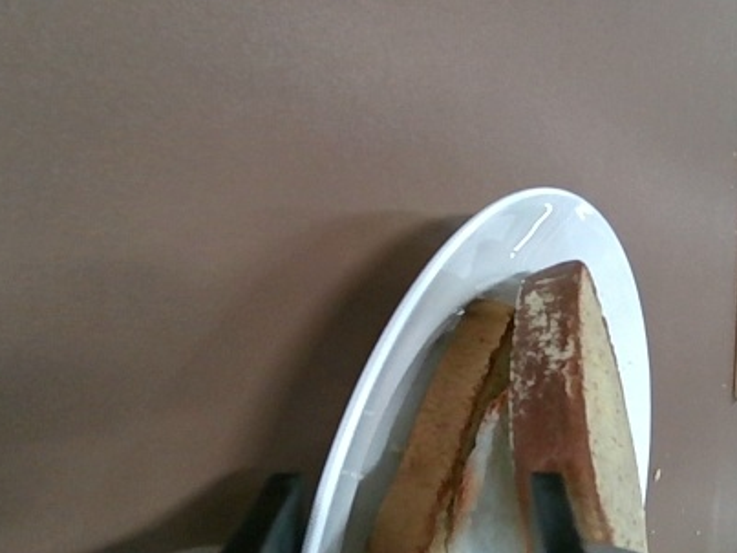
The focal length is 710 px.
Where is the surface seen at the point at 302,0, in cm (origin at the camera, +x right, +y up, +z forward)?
(-1.6, 6.8, 17.4)

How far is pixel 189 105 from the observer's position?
15.2 centimetres

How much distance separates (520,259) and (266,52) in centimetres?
10.4

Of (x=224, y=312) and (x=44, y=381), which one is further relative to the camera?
(x=224, y=312)

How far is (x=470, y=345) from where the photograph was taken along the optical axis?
204 mm

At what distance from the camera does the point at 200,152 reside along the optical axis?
0.155m

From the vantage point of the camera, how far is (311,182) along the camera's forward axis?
18.1 cm

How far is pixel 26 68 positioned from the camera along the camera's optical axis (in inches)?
4.99

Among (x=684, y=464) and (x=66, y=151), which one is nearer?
(x=66, y=151)

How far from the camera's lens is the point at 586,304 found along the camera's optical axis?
18.3cm

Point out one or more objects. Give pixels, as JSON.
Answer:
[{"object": "plate", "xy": [474, 253]}]

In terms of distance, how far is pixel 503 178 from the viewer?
0.257 m

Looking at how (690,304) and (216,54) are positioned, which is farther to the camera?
(690,304)

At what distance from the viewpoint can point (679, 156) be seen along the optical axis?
43.6 centimetres

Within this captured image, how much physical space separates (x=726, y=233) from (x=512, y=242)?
0.435 metres

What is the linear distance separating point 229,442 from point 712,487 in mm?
532

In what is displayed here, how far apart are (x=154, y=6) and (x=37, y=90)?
3.0 cm

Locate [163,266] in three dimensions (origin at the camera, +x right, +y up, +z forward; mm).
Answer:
(-41, 2, 150)
